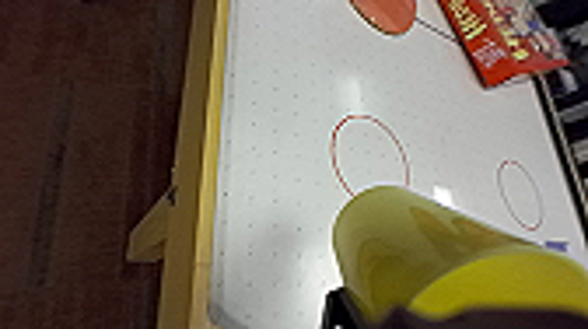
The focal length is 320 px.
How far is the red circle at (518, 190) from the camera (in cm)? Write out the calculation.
Physical size ≈ 13.2 cm
Opposite edges: (504, 161), (538, 230)
Apparent size = sqrt((538 - 504)^2 + (230 - 161)^2) = 77 px
Distance from the camera = focal length * physical size / apparent size = 320 * 13.2 / 77 = 54.9 cm
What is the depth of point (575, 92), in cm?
185.9
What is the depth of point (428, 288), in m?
0.093
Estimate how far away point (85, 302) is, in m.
0.823
